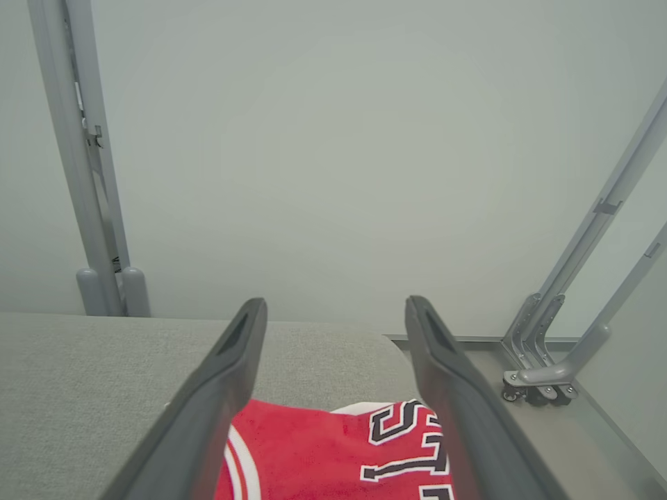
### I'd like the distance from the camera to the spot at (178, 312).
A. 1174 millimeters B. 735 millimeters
B.

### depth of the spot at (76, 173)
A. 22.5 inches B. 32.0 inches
A.

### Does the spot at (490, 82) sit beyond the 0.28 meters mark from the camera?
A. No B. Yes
B.

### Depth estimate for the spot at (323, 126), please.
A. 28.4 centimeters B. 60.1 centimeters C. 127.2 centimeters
B.

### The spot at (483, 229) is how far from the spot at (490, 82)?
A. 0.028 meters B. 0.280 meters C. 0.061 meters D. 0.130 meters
B.

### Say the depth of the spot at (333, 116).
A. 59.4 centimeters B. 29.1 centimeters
A.

